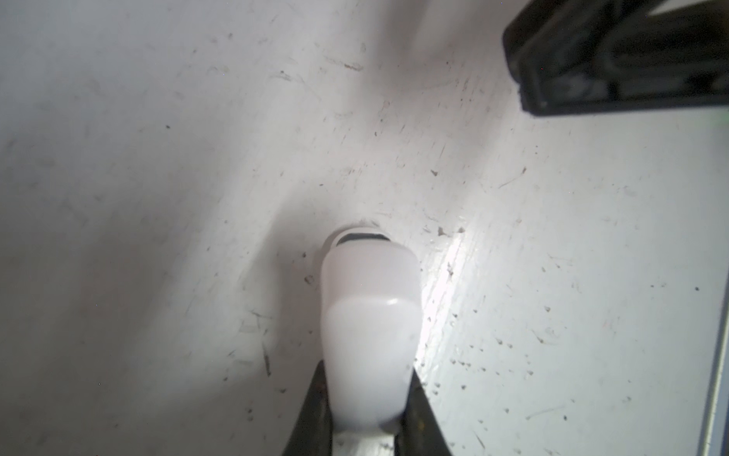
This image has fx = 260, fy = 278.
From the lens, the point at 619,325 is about 12.8 centimeters away.
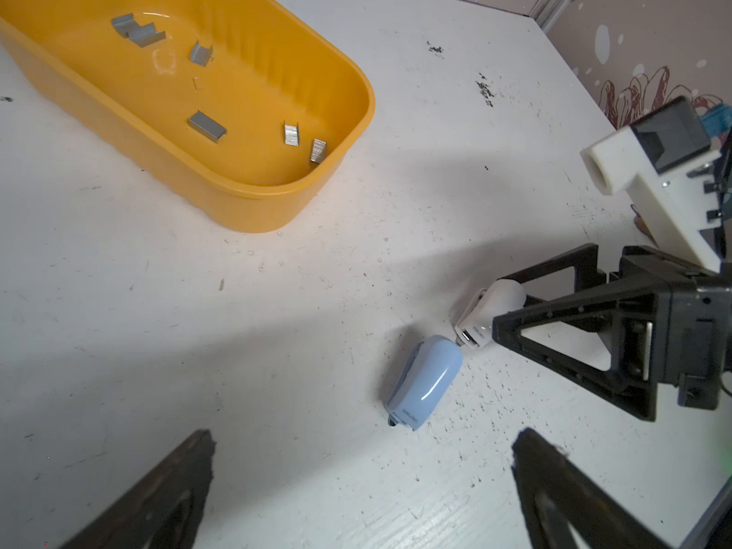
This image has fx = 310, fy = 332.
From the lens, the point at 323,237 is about 25.2 centimeters away.
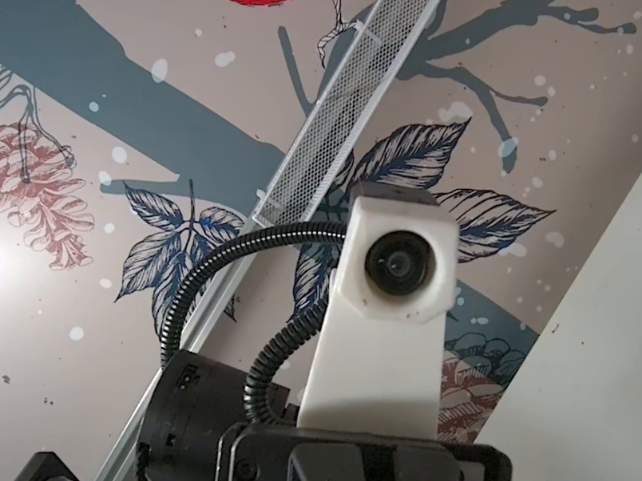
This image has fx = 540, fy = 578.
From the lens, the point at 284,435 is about 16.4 centimeters away.
